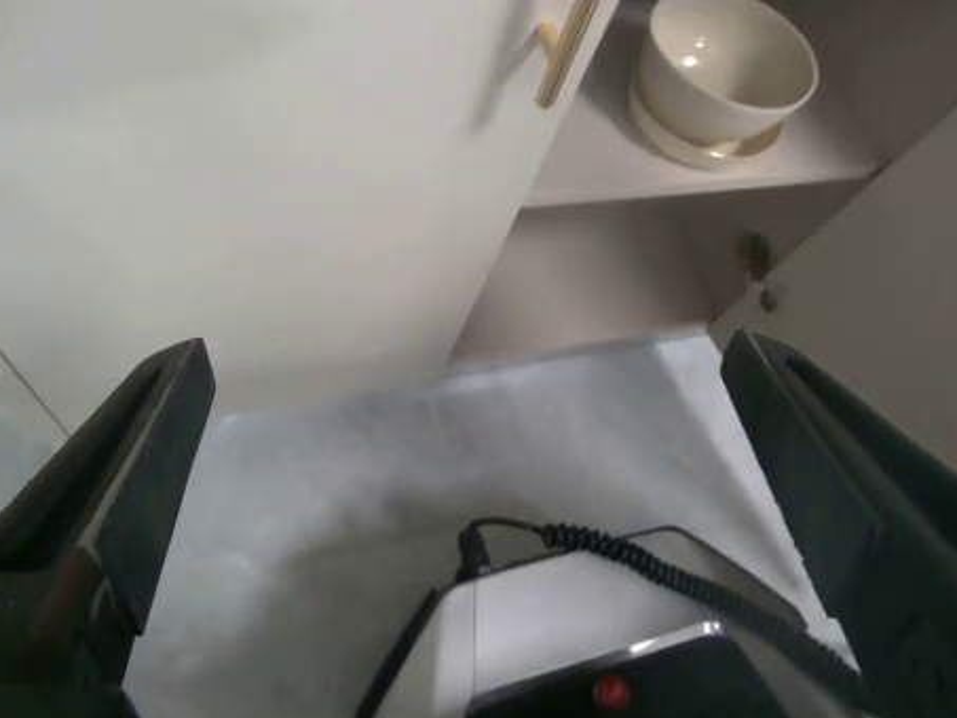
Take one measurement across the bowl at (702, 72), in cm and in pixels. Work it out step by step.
True size ≈ 15.3 cm
Endpoints: (639, 72), (818, 72)
Size in pixels = 818 - 639 = 179 px
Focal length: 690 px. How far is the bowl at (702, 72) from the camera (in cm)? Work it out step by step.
Depth = focal length · true size / size in pixels = 690 · 15.3 / 179 = 59.0 cm
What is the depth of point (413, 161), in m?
0.425
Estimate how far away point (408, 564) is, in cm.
81.2
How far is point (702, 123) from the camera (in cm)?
56.5
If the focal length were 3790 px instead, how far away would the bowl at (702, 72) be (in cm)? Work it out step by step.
Depth = focal length · true size / size in pixels = 3790 · 15.3 / 179 = 323.9 cm
